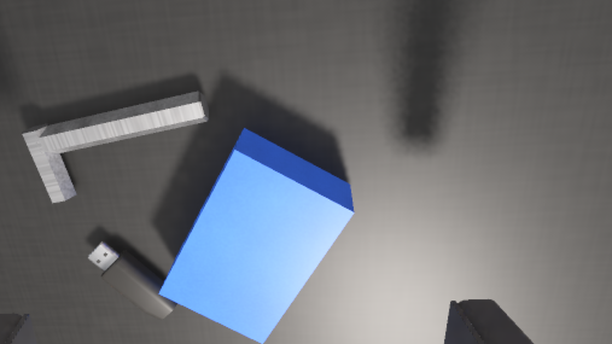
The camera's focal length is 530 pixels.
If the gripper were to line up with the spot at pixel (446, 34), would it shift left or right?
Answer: right
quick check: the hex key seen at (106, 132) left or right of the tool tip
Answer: left
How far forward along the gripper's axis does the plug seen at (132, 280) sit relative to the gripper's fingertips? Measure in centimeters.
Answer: ~4.3 centimeters
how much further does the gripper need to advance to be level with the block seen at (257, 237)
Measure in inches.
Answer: ~1.1 inches
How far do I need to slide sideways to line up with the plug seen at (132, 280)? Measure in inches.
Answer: 1.3 inches left
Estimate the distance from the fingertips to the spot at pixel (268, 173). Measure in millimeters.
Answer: ~38 millimeters
